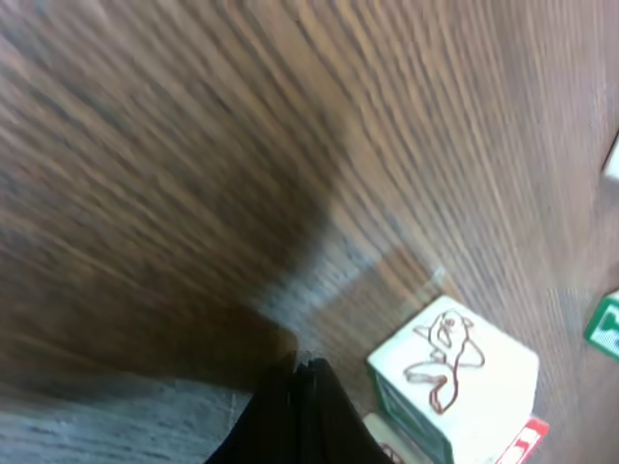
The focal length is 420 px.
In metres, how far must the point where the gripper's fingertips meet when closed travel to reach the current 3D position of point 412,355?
0.03

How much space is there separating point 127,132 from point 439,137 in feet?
0.21

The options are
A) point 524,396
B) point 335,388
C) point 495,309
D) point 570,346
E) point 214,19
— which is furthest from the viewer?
point 570,346

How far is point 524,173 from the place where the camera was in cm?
11.9

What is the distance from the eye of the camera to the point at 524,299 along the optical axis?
158 mm

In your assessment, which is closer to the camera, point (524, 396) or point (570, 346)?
point (524, 396)

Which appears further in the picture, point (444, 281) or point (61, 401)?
point (444, 281)

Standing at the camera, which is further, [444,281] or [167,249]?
[444,281]

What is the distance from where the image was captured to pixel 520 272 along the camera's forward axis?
0.15m

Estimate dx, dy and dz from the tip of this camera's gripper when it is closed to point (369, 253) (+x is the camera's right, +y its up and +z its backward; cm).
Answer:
(1.6, 2.9, 0.0)

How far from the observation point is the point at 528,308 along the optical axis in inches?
6.45

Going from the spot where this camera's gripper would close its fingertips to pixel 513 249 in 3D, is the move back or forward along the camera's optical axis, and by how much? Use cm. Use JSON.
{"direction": "forward", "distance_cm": 4.0}

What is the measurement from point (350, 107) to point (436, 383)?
67 mm

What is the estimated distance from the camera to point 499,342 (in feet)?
0.34

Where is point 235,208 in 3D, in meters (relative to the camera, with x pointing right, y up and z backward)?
(-0.013, 0.004, -0.071)

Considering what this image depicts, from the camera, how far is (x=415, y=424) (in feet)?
0.34

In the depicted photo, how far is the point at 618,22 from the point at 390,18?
0.08 meters

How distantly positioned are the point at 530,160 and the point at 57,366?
0.12 metres

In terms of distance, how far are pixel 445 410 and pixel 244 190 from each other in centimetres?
6.8

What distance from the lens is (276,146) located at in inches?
2.76

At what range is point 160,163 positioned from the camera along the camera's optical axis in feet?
0.20

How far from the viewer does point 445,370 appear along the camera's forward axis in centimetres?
10.2

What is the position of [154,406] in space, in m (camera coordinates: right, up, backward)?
(-0.030, -0.033, -0.079)

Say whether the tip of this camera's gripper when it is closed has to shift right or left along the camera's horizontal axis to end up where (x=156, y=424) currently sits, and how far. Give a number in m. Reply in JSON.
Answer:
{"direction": "left", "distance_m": 0.027}

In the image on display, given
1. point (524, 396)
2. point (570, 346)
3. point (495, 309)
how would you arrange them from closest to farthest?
point (524, 396)
point (495, 309)
point (570, 346)

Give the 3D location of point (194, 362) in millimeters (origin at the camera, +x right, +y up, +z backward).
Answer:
(-22, -25, -80)

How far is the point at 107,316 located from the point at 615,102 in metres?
0.15
